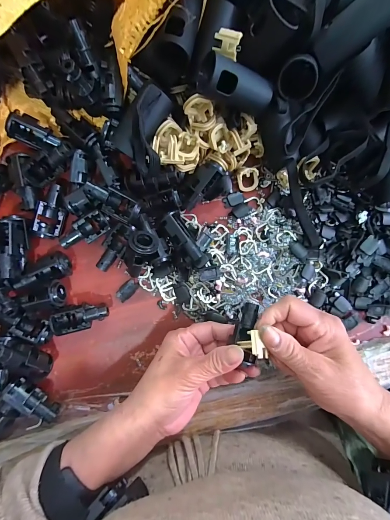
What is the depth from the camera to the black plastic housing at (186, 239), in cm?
26.8
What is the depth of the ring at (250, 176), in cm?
28.5
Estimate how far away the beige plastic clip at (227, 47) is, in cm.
21.7
